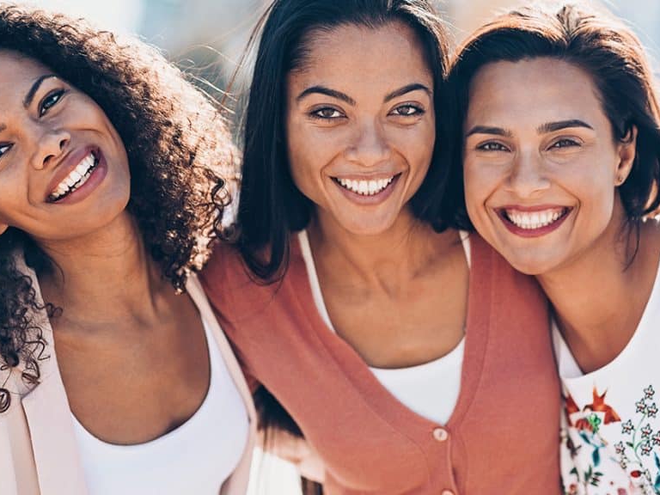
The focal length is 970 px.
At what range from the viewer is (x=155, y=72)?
107 inches

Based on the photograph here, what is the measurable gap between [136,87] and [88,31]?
188mm

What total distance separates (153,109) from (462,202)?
3.02ft

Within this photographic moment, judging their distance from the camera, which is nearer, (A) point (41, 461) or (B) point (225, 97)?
(A) point (41, 461)

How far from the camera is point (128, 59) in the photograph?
264 cm

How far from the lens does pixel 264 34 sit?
8.83 feet

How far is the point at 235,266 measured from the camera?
285cm

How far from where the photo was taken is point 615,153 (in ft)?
8.34

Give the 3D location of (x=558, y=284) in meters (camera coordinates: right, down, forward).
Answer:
(0.63, 0.10, 2.66)

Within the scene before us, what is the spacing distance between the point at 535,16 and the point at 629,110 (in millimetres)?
352

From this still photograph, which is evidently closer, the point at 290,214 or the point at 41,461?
the point at 41,461

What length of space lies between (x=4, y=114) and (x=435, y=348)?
4.24 ft

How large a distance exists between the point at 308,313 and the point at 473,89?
0.77 meters

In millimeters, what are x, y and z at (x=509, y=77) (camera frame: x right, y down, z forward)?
(466, -442, 2516)

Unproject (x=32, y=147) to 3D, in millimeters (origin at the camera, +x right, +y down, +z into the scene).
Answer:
(-700, -235, 2291)

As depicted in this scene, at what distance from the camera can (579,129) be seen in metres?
2.45

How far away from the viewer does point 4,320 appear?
235 cm

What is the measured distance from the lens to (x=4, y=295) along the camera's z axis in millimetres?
2382

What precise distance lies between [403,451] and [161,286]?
32.5 inches

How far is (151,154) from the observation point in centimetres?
265
